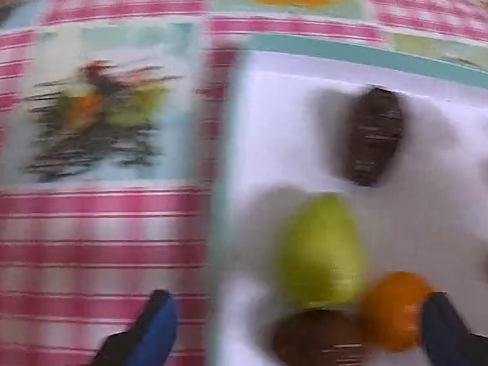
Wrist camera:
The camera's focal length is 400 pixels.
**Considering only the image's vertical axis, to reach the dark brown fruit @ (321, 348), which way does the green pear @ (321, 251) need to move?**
Down

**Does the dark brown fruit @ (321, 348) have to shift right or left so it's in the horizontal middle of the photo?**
Left

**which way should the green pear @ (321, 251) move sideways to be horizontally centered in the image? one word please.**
Left

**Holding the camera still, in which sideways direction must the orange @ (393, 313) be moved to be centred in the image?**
Left

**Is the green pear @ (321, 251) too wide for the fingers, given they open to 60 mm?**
No

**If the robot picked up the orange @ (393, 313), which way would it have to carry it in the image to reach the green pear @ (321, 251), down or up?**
Up

